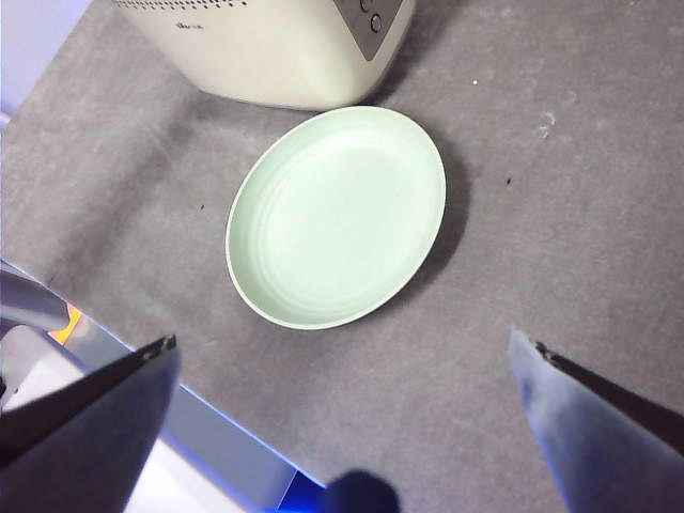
[request] Depth of the plate seen at (337, 214) from the viewer?
A) 25 centimetres B) 41 centimetres
[reply] B)
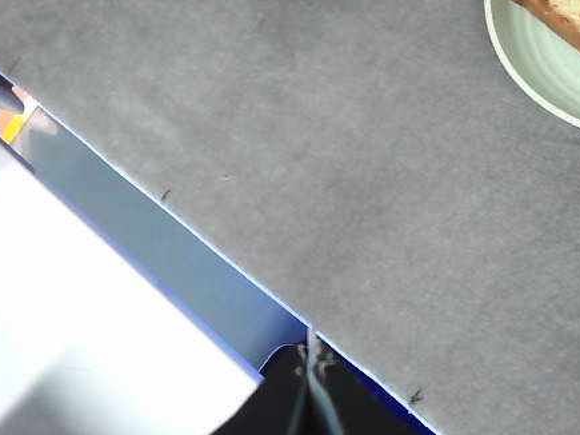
[request] Depth of the spot at (216, 30) from the viewer?
A) 32 centimetres B) 64 centimetres C) 45 centimetres
[reply] C)
